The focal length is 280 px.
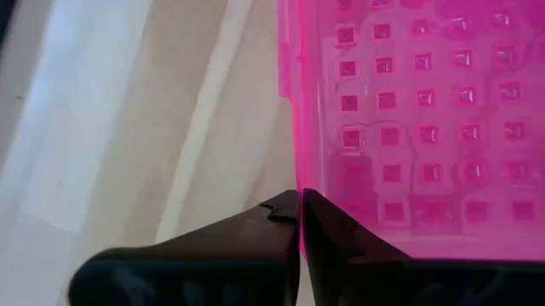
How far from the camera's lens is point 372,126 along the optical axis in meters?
0.122

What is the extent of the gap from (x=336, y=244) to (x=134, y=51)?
0.154 m

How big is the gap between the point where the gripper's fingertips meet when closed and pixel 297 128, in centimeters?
3.9

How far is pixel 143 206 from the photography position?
145mm

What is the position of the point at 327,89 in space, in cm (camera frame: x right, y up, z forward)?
(2.4, 3.1, 12.7)

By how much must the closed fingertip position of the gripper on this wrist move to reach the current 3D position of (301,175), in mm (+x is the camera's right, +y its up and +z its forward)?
(2, 10, 20)

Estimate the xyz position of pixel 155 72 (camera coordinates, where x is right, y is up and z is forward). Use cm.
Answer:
(-6.6, 4.6, 15.2)

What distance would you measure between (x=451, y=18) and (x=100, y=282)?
15.1 centimetres

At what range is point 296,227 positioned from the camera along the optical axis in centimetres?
7.4

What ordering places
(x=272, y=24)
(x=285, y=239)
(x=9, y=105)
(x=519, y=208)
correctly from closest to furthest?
1. (x=285, y=239)
2. (x=519, y=208)
3. (x=272, y=24)
4. (x=9, y=105)

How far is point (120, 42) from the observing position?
0.520ft

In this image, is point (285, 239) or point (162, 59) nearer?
point (285, 239)

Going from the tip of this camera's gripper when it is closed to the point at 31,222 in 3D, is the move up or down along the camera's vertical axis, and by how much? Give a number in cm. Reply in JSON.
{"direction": "down", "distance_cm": 1.9}

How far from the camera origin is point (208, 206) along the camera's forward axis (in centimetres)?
13.9

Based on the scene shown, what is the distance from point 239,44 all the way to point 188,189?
0.264ft

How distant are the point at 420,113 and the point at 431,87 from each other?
12mm

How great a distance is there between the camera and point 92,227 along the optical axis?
15.0 cm

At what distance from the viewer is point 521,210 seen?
11.2cm

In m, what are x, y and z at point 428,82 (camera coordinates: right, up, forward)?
(0.067, 0.032, 0.119)

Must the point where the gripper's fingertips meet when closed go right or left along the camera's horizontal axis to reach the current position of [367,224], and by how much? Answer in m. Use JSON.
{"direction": "right", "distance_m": 0.031}

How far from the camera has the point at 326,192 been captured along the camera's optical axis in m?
0.124

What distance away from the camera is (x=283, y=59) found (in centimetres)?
13.9

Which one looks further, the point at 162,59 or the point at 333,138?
the point at 162,59

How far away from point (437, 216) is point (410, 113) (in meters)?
0.046

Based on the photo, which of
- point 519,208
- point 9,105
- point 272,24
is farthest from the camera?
point 9,105

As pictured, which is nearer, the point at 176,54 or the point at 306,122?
the point at 306,122

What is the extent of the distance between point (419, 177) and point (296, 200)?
6.0cm
